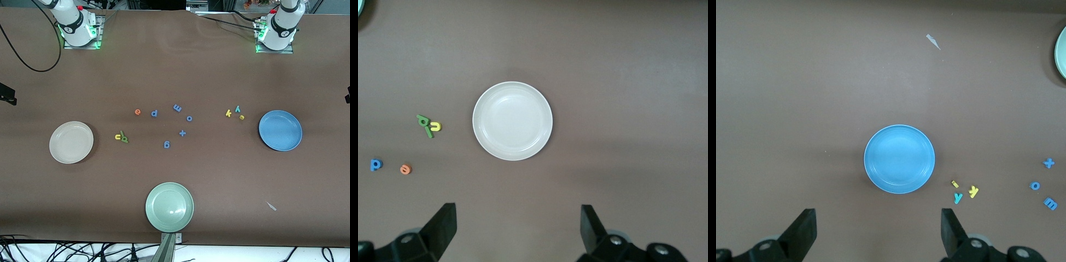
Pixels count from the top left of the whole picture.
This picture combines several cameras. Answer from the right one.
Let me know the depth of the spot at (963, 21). about 58 cm
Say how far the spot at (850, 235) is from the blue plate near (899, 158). about 28 cm
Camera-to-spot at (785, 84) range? about 59 cm
